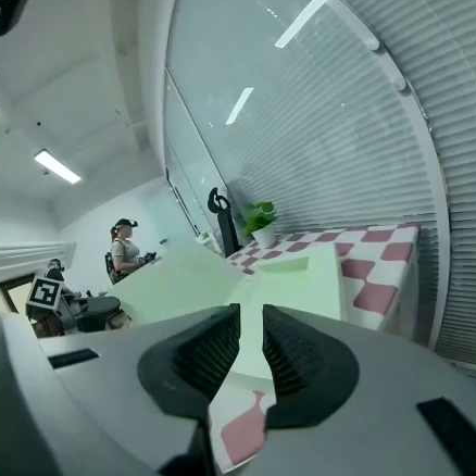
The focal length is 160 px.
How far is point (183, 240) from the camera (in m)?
3.877
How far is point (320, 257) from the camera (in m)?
0.343
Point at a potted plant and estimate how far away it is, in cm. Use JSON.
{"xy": [259, 223], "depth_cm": 75.4}
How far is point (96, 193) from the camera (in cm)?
314.1
